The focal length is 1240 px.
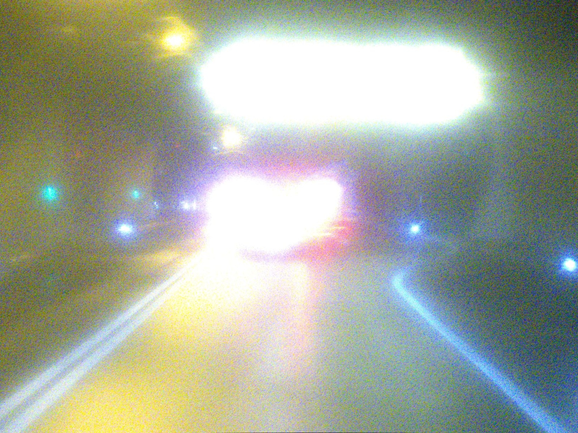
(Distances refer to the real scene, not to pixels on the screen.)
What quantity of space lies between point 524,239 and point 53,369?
2883 centimetres

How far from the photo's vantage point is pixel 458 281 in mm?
37747

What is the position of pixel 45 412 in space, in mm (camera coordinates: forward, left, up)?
(8557, 1675, -1342)

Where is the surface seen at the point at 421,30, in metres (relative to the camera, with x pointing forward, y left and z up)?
(37.61, -4.03, 5.63)

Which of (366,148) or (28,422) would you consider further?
(366,148)

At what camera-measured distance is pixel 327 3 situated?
123 feet

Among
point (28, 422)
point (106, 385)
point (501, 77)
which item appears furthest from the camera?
point (501, 77)

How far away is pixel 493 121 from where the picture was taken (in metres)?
37.7

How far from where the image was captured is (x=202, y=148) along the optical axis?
37.9 metres

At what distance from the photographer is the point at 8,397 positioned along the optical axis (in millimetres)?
8546

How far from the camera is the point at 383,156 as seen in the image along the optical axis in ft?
125

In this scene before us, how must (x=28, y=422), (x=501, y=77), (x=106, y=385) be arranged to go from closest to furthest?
(x=28, y=422), (x=106, y=385), (x=501, y=77)

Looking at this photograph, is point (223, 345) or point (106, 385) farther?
point (223, 345)

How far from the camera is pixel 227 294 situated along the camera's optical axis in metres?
37.9

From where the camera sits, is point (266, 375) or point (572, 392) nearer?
point (572, 392)

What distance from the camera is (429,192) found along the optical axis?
38.0 m

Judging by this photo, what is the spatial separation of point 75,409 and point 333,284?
2899 centimetres

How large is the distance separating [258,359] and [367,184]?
6.31 metres

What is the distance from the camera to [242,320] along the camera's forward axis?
37.8 metres

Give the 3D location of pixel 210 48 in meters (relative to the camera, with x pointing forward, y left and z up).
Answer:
(37.70, 2.40, 5.08)

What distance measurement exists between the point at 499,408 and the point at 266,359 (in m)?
29.1

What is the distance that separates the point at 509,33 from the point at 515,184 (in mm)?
4527

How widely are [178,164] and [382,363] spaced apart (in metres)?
8.69
